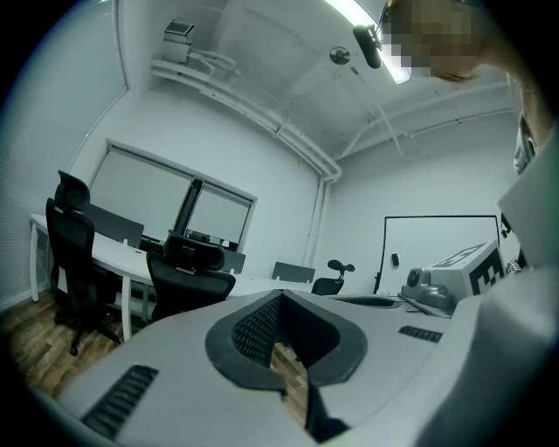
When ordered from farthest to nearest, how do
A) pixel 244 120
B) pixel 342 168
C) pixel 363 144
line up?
pixel 342 168
pixel 363 144
pixel 244 120

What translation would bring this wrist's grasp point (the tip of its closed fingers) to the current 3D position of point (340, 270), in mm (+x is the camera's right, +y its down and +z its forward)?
(596, 395, 1086)

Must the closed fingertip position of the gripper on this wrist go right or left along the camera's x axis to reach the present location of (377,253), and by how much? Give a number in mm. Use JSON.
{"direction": "right", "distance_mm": 1282}

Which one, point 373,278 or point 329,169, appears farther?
point 329,169

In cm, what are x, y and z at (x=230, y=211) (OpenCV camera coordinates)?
(-63.3, -17.1, 165.8)

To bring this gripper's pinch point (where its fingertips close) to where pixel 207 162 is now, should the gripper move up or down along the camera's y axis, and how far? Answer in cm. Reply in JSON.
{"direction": "up", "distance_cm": 77.9}

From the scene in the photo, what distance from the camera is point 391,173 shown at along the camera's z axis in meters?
1.593

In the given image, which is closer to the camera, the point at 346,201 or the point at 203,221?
the point at 203,221

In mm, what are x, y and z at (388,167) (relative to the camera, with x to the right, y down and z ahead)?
(1748, -923, 1658)

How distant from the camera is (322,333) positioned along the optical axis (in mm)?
65

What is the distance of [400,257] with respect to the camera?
0.890m

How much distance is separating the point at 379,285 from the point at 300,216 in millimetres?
1410

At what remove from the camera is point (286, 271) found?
1.697 meters

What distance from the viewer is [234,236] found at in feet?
5.483

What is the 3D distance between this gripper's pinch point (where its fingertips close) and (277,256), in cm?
172.1

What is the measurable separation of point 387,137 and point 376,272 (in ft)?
7.075

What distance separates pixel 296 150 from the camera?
1900mm

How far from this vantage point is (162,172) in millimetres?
1176

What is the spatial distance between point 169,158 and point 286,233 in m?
1.745

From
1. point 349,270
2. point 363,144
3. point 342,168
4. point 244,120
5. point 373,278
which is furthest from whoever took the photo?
point 342,168

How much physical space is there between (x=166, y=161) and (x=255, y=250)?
149.8 cm

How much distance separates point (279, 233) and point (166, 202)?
4.807ft

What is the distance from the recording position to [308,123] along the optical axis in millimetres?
2013

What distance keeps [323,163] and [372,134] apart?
105.6 cm

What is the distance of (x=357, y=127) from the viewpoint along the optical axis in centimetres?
180.6

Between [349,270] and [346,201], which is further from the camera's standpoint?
[346,201]

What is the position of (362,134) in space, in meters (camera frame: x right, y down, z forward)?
(1.468, -1.607, 1.835)
